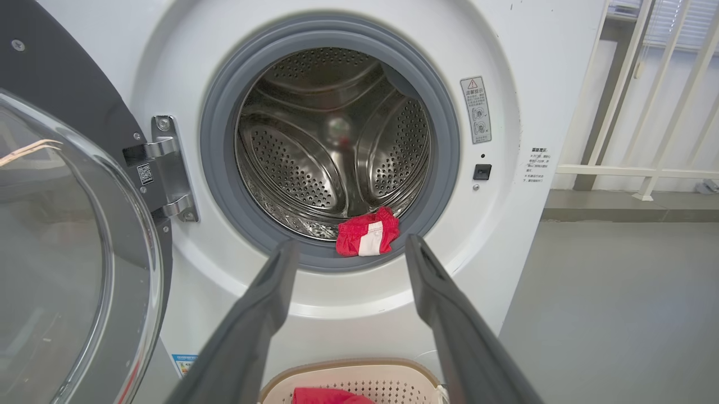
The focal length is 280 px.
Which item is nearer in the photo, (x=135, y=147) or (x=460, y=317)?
(x=460, y=317)

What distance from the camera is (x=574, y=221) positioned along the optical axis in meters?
1.212

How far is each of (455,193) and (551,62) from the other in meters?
0.183

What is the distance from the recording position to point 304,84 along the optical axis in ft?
2.006

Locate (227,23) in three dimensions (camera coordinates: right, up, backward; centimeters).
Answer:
(-13.5, 17.7, -27.3)

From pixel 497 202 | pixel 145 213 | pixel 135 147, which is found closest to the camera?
pixel 145 213

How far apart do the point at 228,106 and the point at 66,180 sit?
163 millimetres

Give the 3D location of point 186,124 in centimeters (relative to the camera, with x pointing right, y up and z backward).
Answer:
(-20.2, 8.3, -31.3)

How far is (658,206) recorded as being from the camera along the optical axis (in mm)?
1208

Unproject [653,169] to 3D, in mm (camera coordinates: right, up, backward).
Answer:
(1391, 126, -1230)

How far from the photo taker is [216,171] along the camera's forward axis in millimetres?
337

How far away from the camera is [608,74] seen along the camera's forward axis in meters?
1.130

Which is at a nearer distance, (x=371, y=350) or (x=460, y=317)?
(x=460, y=317)

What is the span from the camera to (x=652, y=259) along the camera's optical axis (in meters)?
0.948

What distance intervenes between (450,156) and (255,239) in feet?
0.933

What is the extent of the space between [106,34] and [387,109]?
47.8 cm

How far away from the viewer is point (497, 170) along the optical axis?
358 millimetres

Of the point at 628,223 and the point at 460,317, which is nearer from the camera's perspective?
the point at 460,317

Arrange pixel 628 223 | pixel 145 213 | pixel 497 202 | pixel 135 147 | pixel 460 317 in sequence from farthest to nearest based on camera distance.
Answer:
pixel 628 223 → pixel 497 202 → pixel 135 147 → pixel 145 213 → pixel 460 317

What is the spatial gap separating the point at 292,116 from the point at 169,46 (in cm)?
36.9

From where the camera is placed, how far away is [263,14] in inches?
10.69

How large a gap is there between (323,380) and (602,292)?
0.870m

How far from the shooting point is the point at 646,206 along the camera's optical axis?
1219 millimetres
